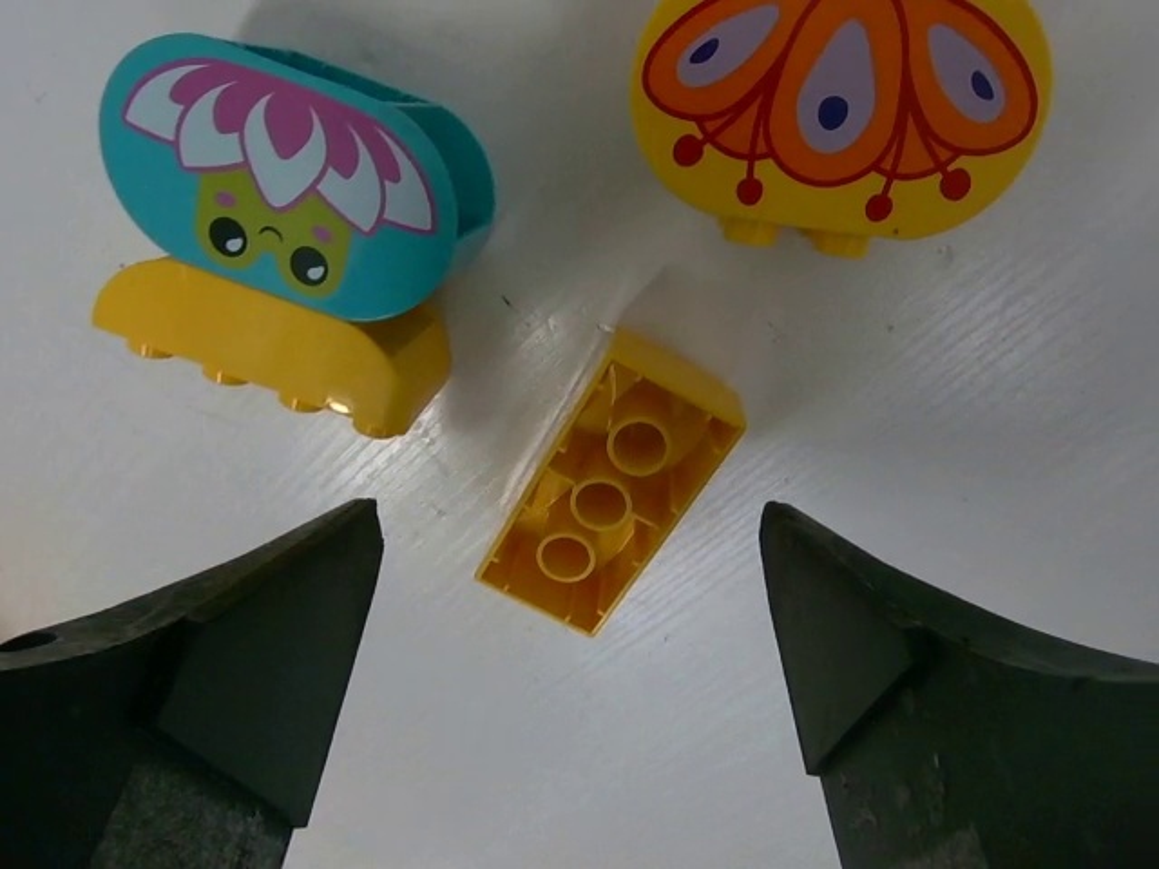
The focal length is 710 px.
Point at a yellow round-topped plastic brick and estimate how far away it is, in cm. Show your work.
Pixel: (846, 122)
Edges: (636, 128), (1042, 128)
Span in the image = 1042 - 636 = 406 px
Actual span ≈ 6.1 cm
Depth = focal length * actual span / span in the image = 710 * 6.1 / 406 = 10.7 cm
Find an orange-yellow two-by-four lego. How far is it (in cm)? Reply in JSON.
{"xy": [654, 426], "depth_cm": 14.4}
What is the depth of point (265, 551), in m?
0.112
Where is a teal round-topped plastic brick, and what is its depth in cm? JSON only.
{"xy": [283, 172], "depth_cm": 11.9}
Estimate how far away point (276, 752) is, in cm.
10.4
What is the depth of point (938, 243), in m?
0.144
